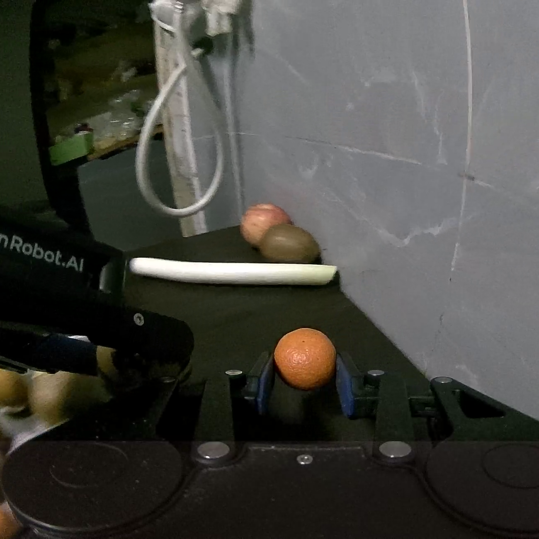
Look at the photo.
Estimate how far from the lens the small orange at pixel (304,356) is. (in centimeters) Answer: Approximately 14.0 centimeters.
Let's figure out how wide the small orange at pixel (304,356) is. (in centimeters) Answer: roughly 2.9 centimeters
